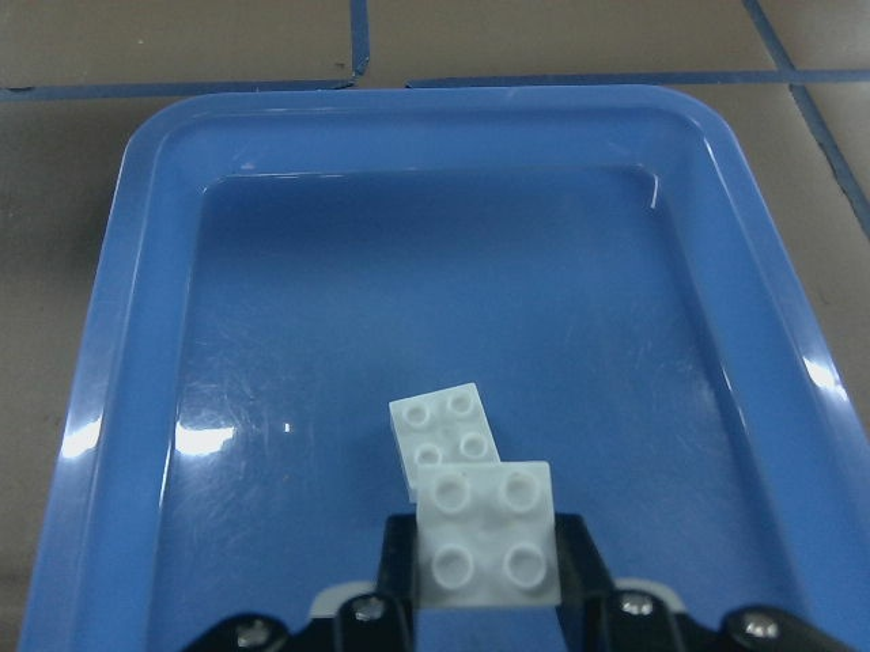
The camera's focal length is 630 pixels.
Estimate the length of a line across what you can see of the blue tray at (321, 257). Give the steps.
Real span: about 26.3 cm
Edges: (77, 369), (833, 367)
Span in pixels = sqrt((833 - 77)^2 + (369 - 367)^2) = 756 px
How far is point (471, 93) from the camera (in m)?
0.290
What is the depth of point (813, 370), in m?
0.223
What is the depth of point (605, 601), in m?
0.111
